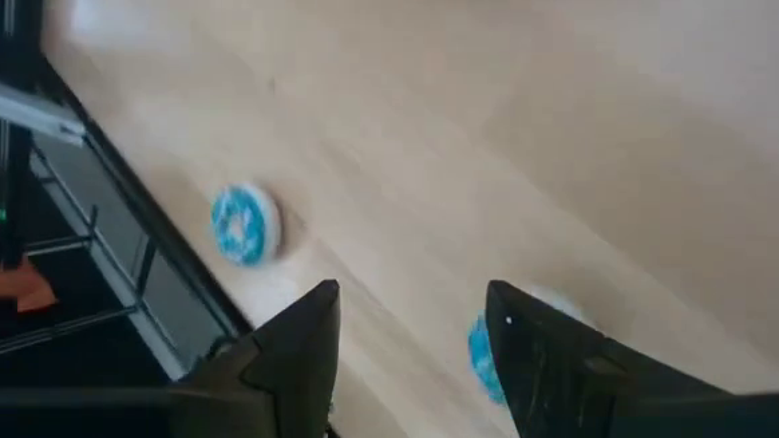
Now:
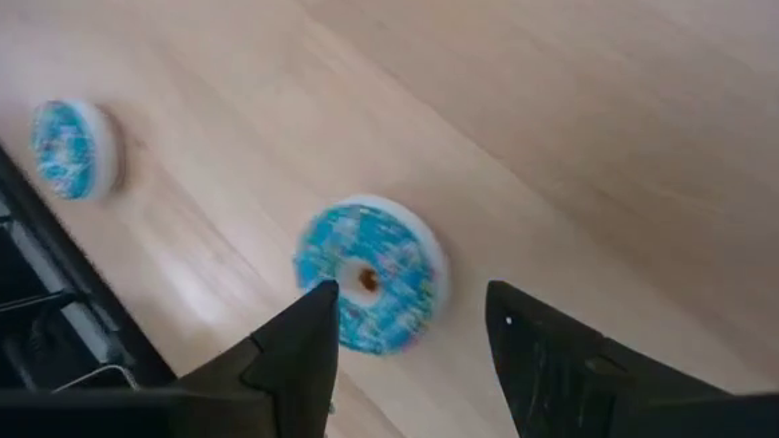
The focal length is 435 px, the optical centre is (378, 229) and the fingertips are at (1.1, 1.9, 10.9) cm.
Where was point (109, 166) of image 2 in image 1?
[273, 239]
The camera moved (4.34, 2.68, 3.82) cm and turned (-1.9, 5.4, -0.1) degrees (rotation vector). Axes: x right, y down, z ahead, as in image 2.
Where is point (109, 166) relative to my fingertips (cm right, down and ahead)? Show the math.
Same point in image 1: (273, 239)
Lens distortion: small
Without the rotation = (273, 239) rotated by (1.9, -5.4, 0.1) degrees = (228, 224)
Disparity in x = 228 - 109 = 119 px
Pixels from centre = 228 - 378 = -150 px
Depth = (focal length * move right - pixels from centre * move ahead) / disparity = (435 * 4.34 - (-150) * 3.82) / 119 = (1887.9 - (-573)) / 119 = 2460.9 / 119 = 20.7 cm
Right of the camera ≈ -13.0 cm
Down from the camera ≈ -3.0 cm
Offset = (right, down, depth) - fingertips = (-13.0, -3.0, 20.7) - (1.1, 1.9, 10.9) = (-14.1, -4.9, 9.8) cm
Between the fingers? no
